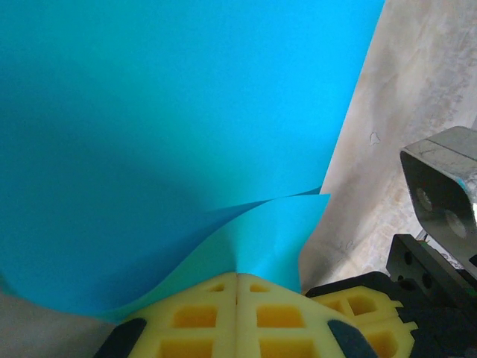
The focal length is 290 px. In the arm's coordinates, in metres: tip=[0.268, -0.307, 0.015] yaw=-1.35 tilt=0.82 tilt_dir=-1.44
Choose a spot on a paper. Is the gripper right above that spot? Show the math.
Paper: pixel (158, 118)
Going straight down, the gripper lands at: (233, 286)
Gap right in the picture ≈ -0.021 m
Gap up in the picture ≈ 0.060 m
Picture right, in the arm's axes = (cos(yaw), sin(yaw)) = (cos(-1.35), sin(-1.35)) = (0.219, -0.976)
Picture up, in the arm's axes = (-sin(yaw), cos(yaw)) = (0.976, 0.219)
Move = gap right · picture right + gap up · picture up = -0.021 · (0.219, -0.976) + 0.060 · (0.976, 0.219) = (0.054, 0.034) m
Target = tip + move = (0.268, -0.307) + (0.054, 0.034) = (0.322, -0.273) m
Distance to move = √(0.054² + 0.034²) = 0.064 m
Lined up (within 0.02 m)? 0.064 ≥ 0.02, so no
